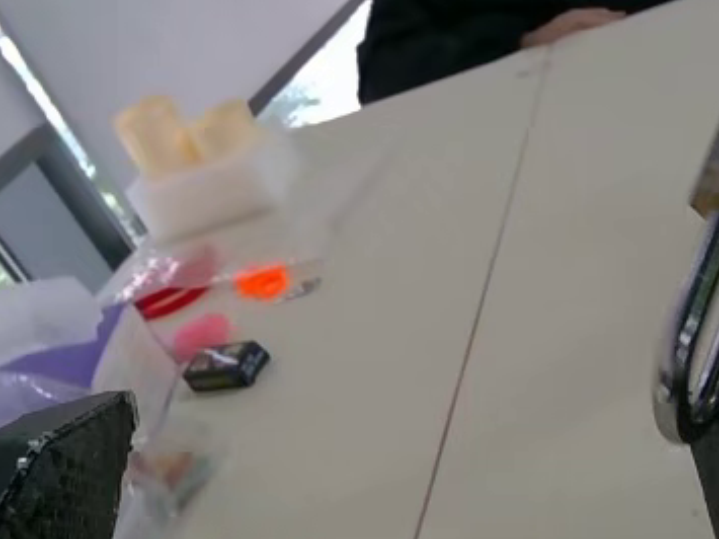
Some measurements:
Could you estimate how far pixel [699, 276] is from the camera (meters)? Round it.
about 0.10m
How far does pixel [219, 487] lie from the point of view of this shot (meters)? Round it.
about 0.39m
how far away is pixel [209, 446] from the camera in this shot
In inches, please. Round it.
about 16in
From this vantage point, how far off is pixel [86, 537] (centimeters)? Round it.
about 8cm
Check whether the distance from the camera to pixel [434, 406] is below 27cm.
no
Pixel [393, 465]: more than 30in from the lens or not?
no
